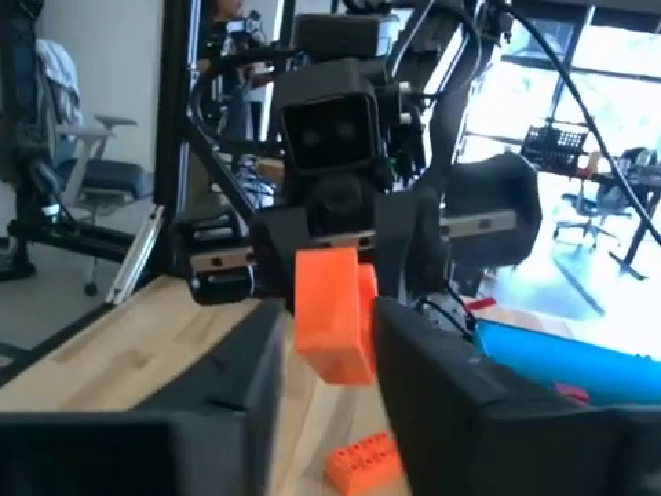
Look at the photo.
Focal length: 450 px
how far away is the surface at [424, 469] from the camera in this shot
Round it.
3 inches
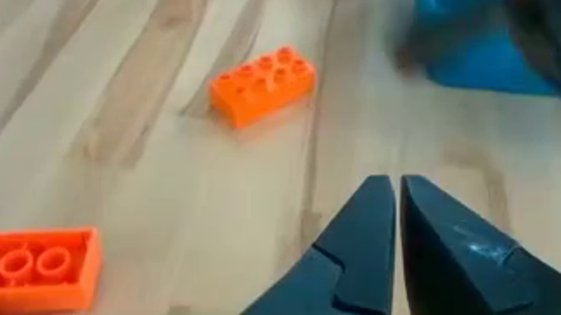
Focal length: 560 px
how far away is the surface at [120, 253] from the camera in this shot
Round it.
12 inches
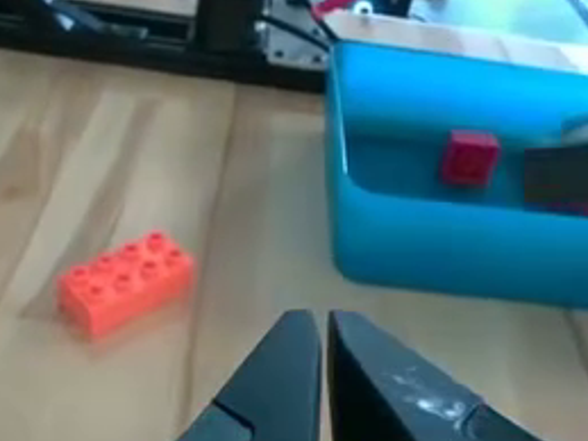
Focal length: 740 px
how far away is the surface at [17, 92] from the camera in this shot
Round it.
21 inches
